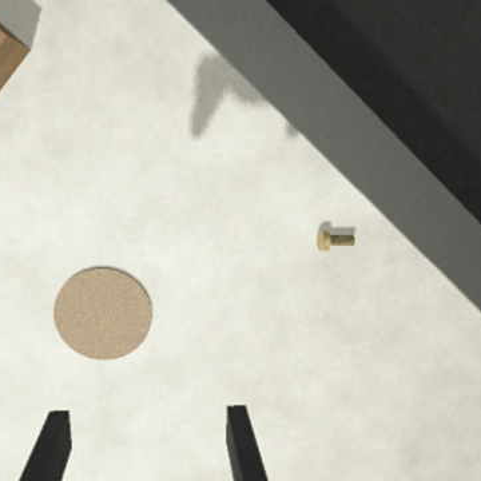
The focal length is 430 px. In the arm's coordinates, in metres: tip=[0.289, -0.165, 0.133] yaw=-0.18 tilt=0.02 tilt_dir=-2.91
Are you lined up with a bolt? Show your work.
Bolt: pixel (333, 239)
Where the gripper would land: (164, 267)
Gap right in the image ≈ 0.148 m
Gap up in the image ≈ 0.027 m
Image right, in the arm's axes = (cos(yaw), sin(yaw)) = (cos(-0.18), sin(-0.18)) = (0.984, -0.179)
Image up, in the arm's axes = (-sin(yaw), cos(yaw)) = (0.179, 0.984)
Move = gap right × image right + gap up × image up = 0.148 × (0.984, -0.179) + 0.027 × (0.179, 0.984) = (0.150, 0.000) m
Goal = tip + move = (0.289, -0.165) + (0.150, 0.000) = (0.439, -0.165) m
Length of the move = √(0.150² + 0.000²) = 0.150 m
Lined up (within 0.02 m)? 0.150 ≥ 0.02, so no
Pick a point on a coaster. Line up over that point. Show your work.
Coaster: pixel (103, 313)
Where the gripper would land: (164, 267)
Gap right in the image ≈ -0.056 m
Gap up in the image ≈ -0.042 m
Image right, in the arm's axes = (cos(yaw), sin(yaw)) = (cos(-0.18), sin(-0.18)) = (0.984, -0.179)
Image up, in the arm's axes = (-sin(yaw), cos(yaw)) = (0.179, 0.984)
Move = gap right × image right + gap up × image up = -0.056 × (0.984, -0.179) + (-0.042) × (0.179, 0.984) = (-0.063, -0.031) m
Goal = tip + move = (0.289, -0.165) + (-0.063, -0.031) = (0.226, -0.196) m
Length of the move = √((-0.063)² + (-0.031)²) = 0.070 m
Lined up before moving (within 0.02 m)? 0.070 ≥ 0.02, so no
